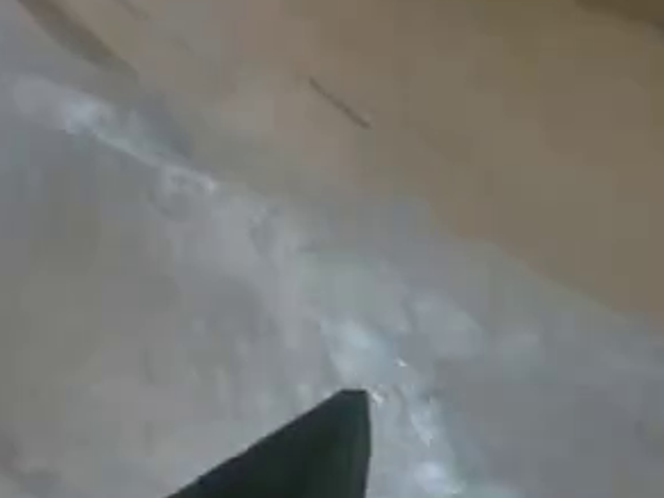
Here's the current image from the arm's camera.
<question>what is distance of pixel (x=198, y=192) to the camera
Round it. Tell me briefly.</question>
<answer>18cm, roughly.</answer>
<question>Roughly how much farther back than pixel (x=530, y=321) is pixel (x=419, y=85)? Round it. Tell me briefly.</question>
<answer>Approximately 2cm.</answer>
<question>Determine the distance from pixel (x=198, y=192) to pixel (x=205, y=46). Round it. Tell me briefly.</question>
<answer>That's roughly 4cm.</answer>
